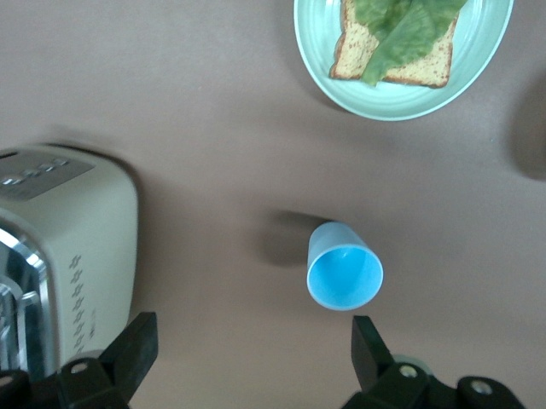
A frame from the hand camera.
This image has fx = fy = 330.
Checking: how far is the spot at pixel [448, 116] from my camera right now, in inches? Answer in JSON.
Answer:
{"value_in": 14.1}
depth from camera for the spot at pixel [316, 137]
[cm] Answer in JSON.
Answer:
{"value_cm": 36.6}
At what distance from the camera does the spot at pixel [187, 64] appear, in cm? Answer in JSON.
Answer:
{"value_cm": 33.7}
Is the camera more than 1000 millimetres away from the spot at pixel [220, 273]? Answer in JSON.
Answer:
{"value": false}
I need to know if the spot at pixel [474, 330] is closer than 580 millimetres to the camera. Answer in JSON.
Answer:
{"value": true}
